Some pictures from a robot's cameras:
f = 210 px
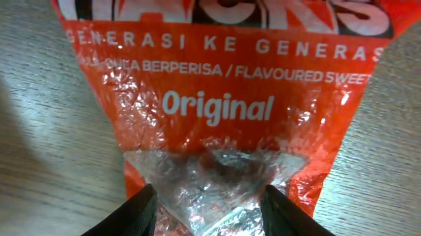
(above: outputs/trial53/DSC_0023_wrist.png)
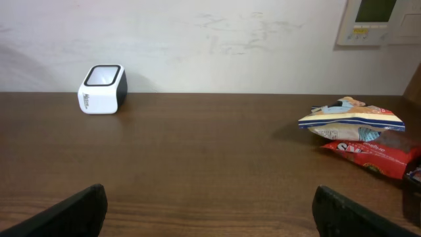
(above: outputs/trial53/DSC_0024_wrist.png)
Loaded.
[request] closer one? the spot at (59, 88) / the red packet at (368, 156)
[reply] The red packet at (368, 156)
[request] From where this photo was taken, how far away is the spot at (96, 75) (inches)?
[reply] 20.9 inches
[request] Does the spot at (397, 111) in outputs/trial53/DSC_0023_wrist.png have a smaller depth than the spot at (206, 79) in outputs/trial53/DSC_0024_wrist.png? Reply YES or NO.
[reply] YES
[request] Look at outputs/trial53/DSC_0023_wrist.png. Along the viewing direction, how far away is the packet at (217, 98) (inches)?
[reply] 3.1 inches
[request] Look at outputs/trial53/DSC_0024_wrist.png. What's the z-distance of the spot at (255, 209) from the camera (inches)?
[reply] 11.3 inches
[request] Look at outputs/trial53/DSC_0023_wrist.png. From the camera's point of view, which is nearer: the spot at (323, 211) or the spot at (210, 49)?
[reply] The spot at (210, 49)
